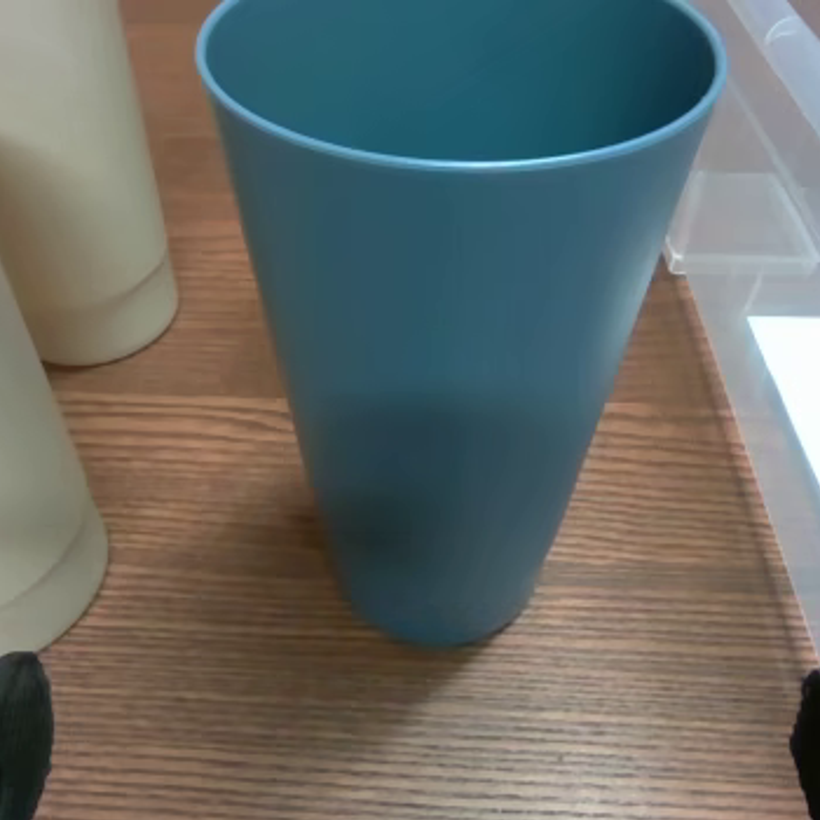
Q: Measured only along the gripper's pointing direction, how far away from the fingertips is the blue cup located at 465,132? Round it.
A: Around 5 in forward.
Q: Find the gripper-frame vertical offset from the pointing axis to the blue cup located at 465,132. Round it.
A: It's 2 in up.
